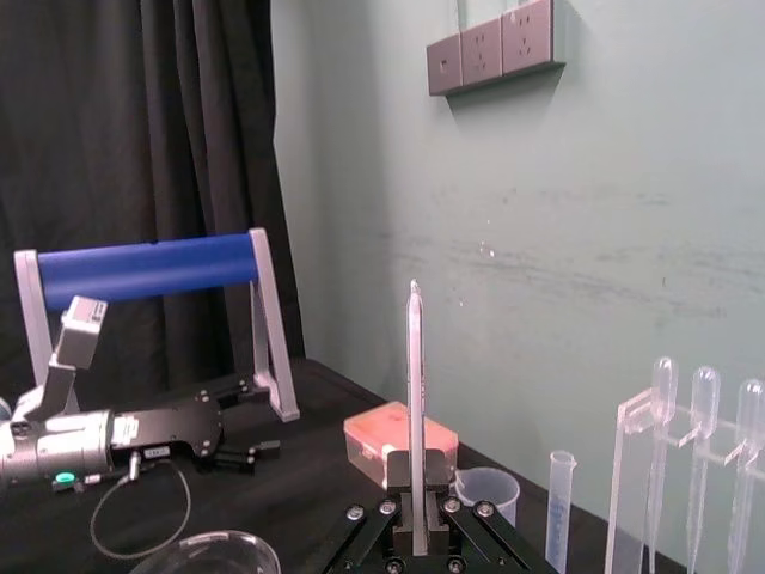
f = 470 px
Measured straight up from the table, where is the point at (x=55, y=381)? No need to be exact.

20 cm

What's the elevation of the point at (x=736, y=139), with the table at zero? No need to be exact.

36 cm

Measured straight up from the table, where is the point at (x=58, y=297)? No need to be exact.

22 cm

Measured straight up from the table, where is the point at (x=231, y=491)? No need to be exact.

0 cm

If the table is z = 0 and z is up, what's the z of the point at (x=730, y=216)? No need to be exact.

27 cm

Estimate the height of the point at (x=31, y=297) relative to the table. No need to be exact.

23 cm

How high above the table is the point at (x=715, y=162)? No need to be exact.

34 cm

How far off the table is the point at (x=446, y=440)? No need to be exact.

5 cm

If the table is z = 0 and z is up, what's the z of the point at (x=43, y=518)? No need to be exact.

0 cm

